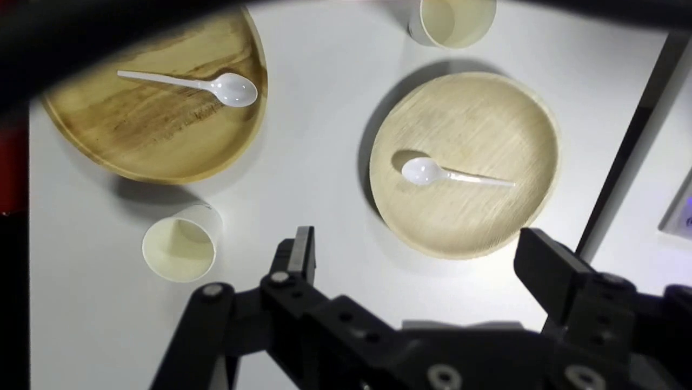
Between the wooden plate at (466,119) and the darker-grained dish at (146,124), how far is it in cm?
39.5
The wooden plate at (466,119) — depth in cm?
47.1
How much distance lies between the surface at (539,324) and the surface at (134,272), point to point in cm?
60.4
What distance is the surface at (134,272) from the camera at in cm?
50.4
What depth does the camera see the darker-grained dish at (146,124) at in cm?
44.5
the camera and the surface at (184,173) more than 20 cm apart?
yep
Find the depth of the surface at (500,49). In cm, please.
45.6
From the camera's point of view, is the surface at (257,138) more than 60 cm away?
nope
